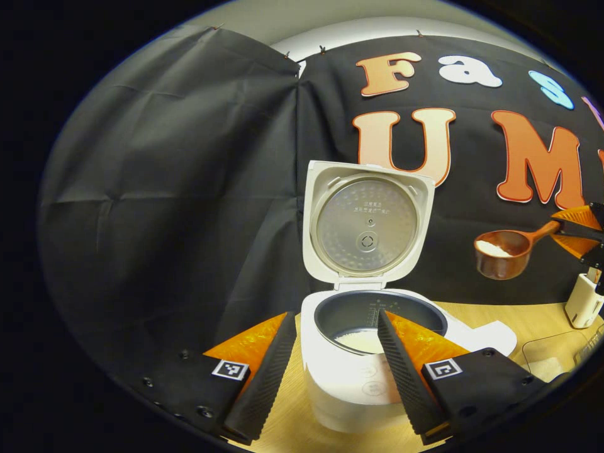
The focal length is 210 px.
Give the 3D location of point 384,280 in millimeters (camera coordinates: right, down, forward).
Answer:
(159, 120, 355)

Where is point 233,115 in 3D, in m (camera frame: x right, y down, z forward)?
(-0.250, -0.421, 0.559)

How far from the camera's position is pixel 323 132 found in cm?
74.5

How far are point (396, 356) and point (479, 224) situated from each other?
1.690 feet

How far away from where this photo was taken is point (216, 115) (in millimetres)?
511

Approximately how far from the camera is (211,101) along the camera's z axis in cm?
48.5

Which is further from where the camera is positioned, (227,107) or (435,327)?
(227,107)

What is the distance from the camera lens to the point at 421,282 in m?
0.515

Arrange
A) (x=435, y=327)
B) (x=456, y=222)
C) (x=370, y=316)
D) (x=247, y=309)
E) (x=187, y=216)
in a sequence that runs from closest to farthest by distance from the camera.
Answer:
1. (x=435, y=327)
2. (x=370, y=316)
3. (x=456, y=222)
4. (x=187, y=216)
5. (x=247, y=309)

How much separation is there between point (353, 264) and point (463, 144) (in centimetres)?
46.0

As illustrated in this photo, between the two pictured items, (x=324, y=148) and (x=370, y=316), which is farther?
(x=324, y=148)

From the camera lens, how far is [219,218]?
1.930ft

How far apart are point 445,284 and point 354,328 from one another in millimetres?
354

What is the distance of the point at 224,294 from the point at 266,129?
684 mm

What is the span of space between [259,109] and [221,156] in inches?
11.13

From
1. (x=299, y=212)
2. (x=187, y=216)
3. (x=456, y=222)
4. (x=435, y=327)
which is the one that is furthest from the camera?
(x=299, y=212)

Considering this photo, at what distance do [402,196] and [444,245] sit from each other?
11.14 inches

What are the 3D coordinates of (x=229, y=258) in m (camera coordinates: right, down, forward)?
(-0.239, 0.116, 0.619)

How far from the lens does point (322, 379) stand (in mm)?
99

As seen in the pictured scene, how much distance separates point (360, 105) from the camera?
57.8cm

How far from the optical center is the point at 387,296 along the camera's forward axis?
1.064 feet

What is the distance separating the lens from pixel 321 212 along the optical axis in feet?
1.070

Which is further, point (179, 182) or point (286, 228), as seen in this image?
point (286, 228)
